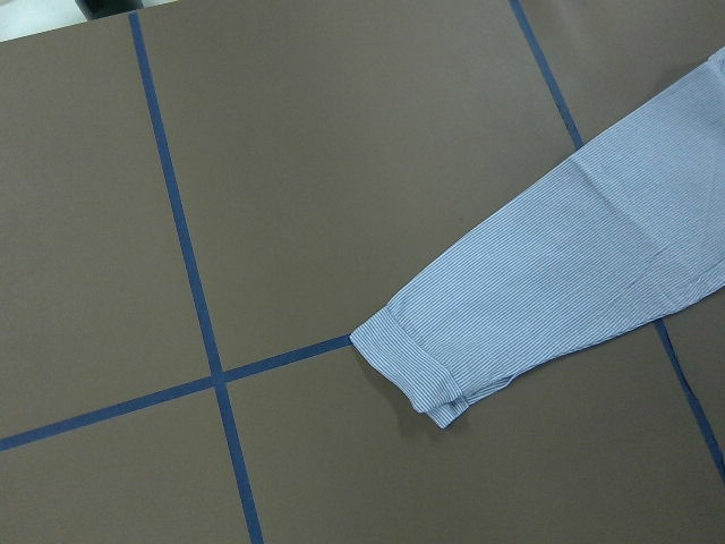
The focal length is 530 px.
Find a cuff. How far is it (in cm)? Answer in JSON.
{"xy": [386, 346], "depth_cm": 47.1}
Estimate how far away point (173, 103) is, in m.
0.528
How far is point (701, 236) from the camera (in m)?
0.512
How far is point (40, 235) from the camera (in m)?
0.489
